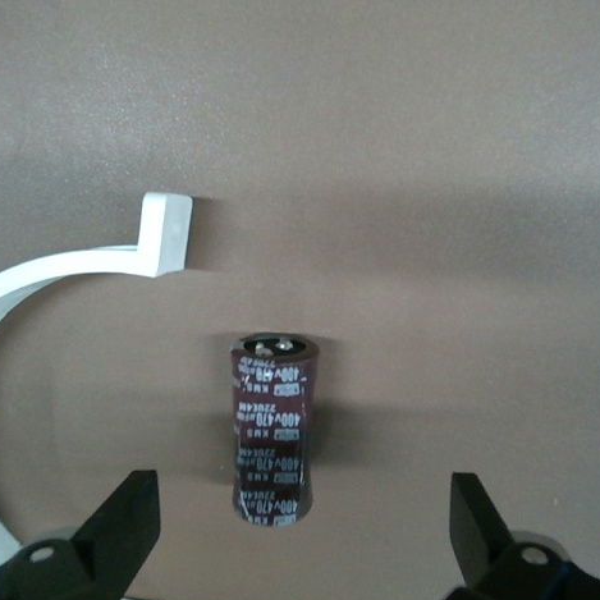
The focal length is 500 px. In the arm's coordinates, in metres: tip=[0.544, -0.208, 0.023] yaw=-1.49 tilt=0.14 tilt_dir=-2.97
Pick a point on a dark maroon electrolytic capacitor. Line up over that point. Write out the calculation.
Dark maroon electrolytic capacitor: at (270, 429)
Where the gripper would land: (305, 491)
Offset right in the picture ~ -0.011 m
Offset up in the picture ~ 0.024 m
Picture right, in the arm's axes = (cos(yaw), sin(yaw)) = (cos(-1.49), sin(-1.49)) = (0.081, -0.997)
Picture up, in the arm's axes = (-sin(yaw), cos(yaw)) = (0.997, 0.081)
Move = offset right * picture right + offset up * picture up = -0.011 * (0.081, -0.997) + 0.024 * (0.997, 0.081) = (0.023, 0.013) m
Target = tip + move = (0.544, -0.208) + (0.023, 0.013) = (0.567, -0.195) m
Length of the move = sqrt(0.023**2 + 0.013**2) = 0.026 m
Already lined up (within 0.02 m)? 0.026 >= 0.02, so no
